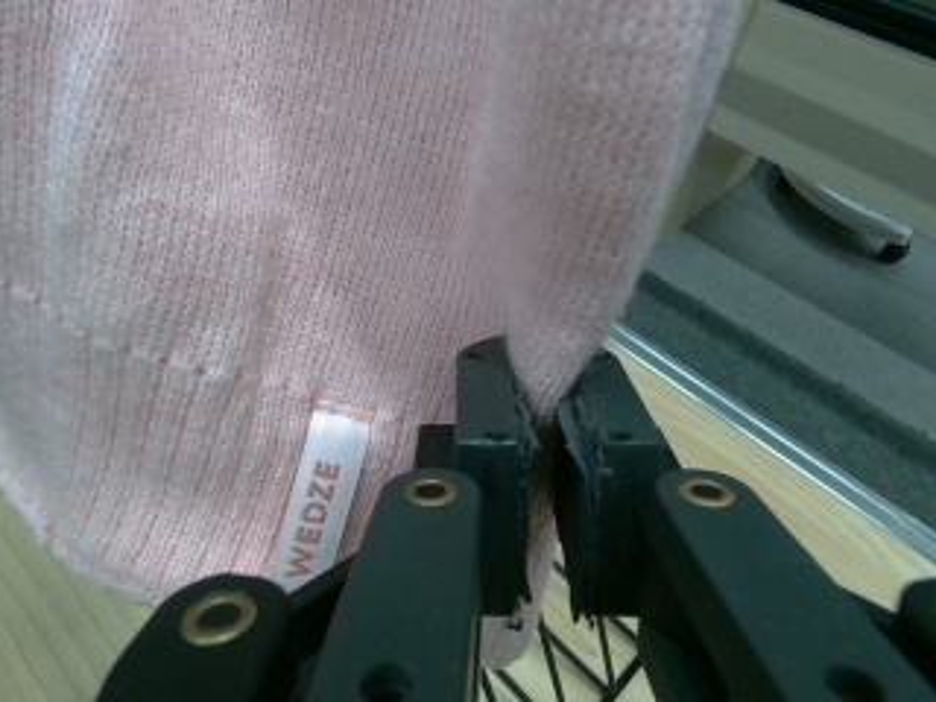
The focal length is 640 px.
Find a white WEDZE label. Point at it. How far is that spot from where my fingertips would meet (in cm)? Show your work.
Where the fingertips would meet: pixel (528, 387), depth: about 11.2 cm
White WEDZE label: pixel (331, 463), depth: about 14.0 cm
Ahead = object depth - fingertip depth = 14.0 - 11.2 = 2.8 cm
Right of the fingertips: about -4.1 cm
Down from the fingertips: about 1.8 cm
Total distance = sqrt(ahead^2 + right^2 + down^2) = sqrt(2.8^2 + (-4.1)^2 + 1.8^2) = 5.3 cm
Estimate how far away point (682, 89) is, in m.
0.08
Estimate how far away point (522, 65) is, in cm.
8.5
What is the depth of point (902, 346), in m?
1.38
